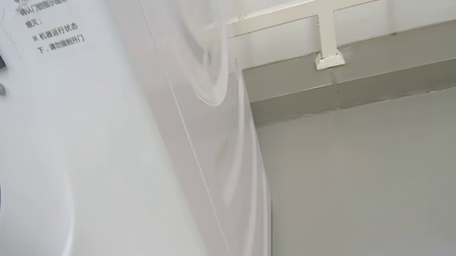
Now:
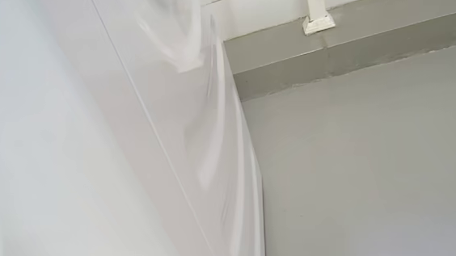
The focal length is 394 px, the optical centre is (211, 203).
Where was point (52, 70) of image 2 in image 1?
[138, 119]
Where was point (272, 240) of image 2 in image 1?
[278, 254]
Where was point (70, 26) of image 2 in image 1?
[151, 88]
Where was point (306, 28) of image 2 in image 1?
[318, 64]
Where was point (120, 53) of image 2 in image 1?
[177, 103]
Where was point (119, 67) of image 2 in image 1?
[176, 113]
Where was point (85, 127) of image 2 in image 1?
[154, 157]
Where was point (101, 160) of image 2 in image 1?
[161, 181]
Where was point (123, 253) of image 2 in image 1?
[166, 251]
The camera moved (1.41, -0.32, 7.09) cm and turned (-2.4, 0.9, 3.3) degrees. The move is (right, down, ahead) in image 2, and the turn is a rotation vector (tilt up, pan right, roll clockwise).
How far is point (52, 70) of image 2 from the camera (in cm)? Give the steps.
Match in image 1: (138, 119)
Lens distortion: small
With the camera's turn undone = (138, 119) rotated by (2.4, -0.9, -3.3) degrees = (126, 106)
Parallax in x = 126 - 52 = 74 px
Pixels from centre = 126 - 211 = -85 px
Depth = (focal length · move right - pixels from centre · move ahead) / parallax = (394 · 1.41 - (-85) · 7.09) / 74 = (555.54 - (-602.65)) / 74 = 1158.19 / 74 = 15.7 cm
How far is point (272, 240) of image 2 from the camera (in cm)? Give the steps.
Match in image 1: (278, 254)
Lens distortion: small
With the camera's turn undone = (278, 254) rotated by (2.4, -0.9, -3.3) degrees = (274, 233)
Parallax in y = 233 - 240 = -7 px, too small to triangulate
Estimated depth ≈ 58.1 cm
